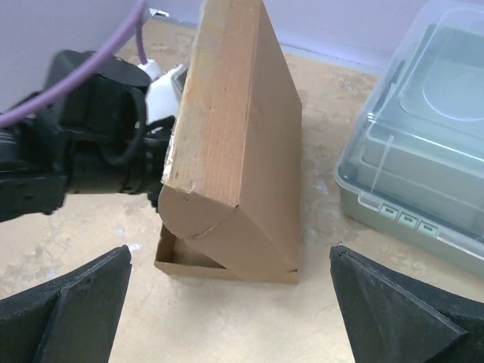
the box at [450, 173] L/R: Right
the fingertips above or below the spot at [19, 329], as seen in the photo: Above
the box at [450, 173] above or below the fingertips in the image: Above
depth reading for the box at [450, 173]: 0.30 m
